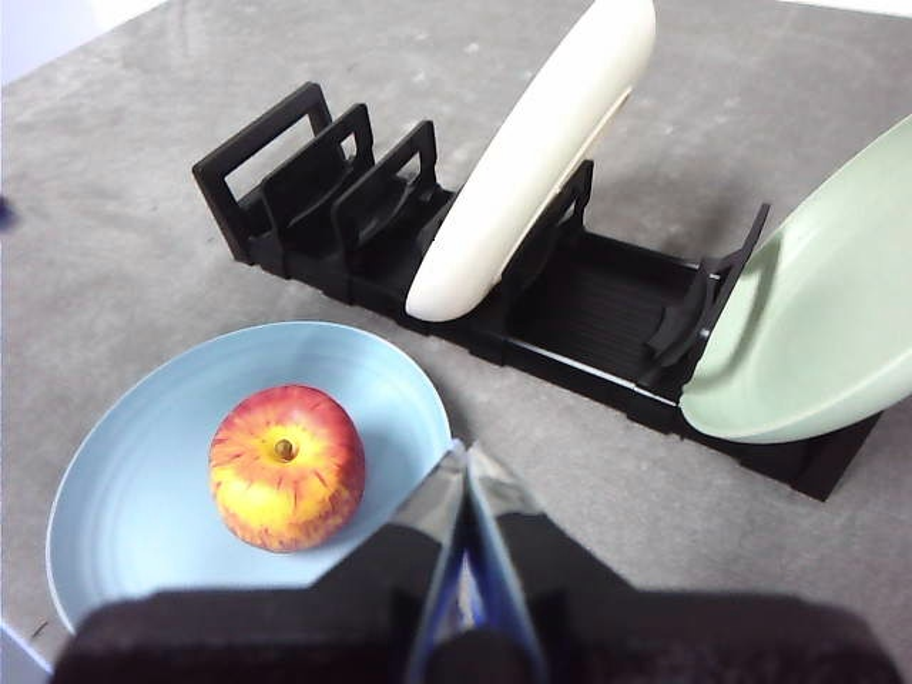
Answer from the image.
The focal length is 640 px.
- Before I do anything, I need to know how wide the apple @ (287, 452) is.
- I'd say 6.6cm.
